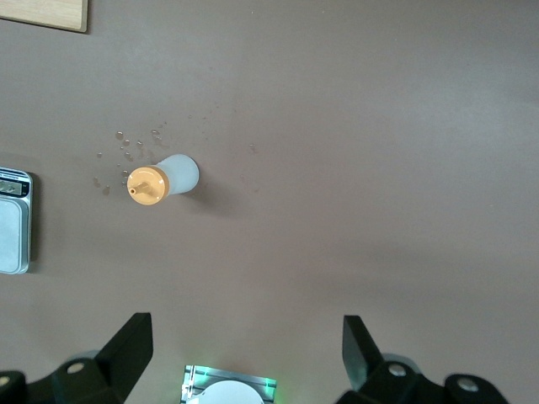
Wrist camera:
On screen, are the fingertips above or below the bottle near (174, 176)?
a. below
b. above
a.
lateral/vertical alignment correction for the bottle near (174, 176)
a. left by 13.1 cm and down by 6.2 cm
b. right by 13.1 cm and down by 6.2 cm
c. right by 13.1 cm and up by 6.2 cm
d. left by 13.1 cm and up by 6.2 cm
d.
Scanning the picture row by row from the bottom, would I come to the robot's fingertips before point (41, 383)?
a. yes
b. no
b.
